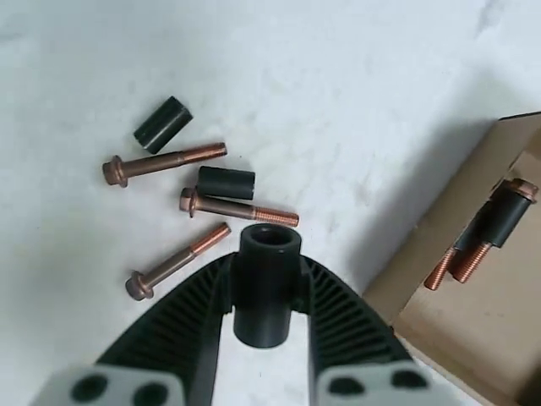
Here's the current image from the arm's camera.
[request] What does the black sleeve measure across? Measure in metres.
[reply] 0.026
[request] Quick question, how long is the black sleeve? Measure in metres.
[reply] 0.042
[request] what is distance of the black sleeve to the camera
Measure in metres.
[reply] 0.121
